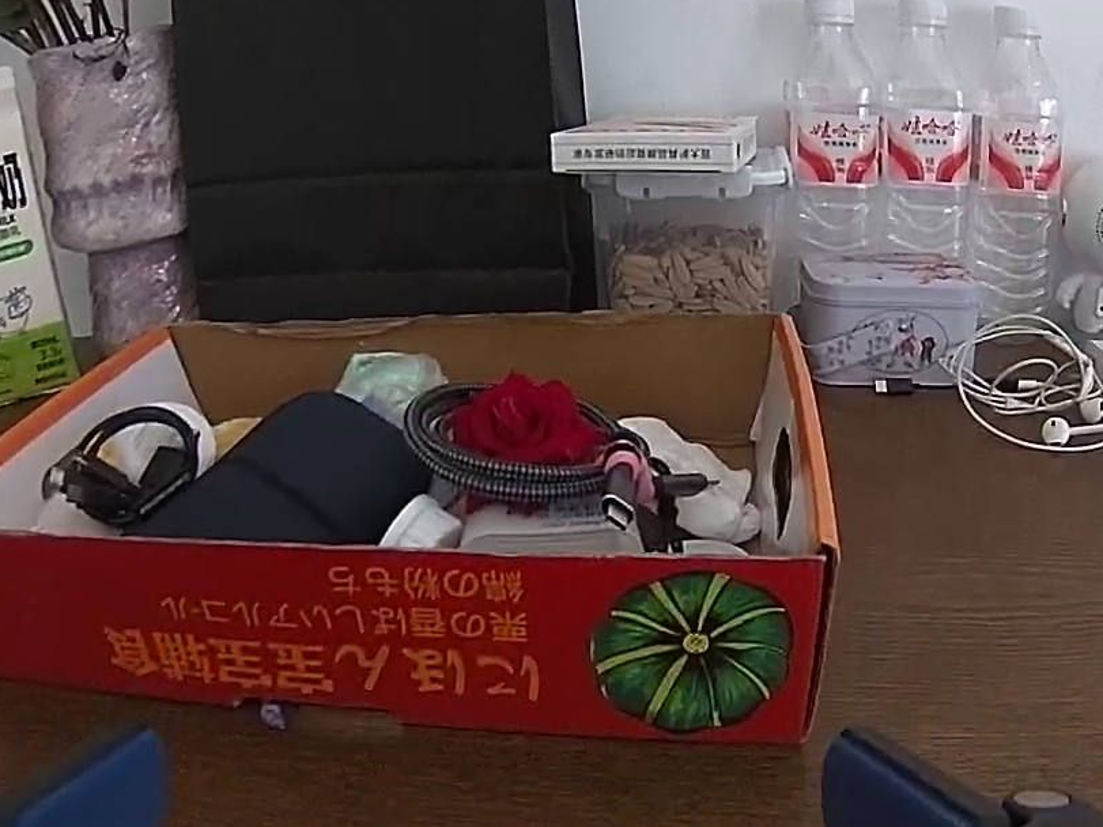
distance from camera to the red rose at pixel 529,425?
About 363 millimeters.

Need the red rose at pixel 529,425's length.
About 52 millimeters.

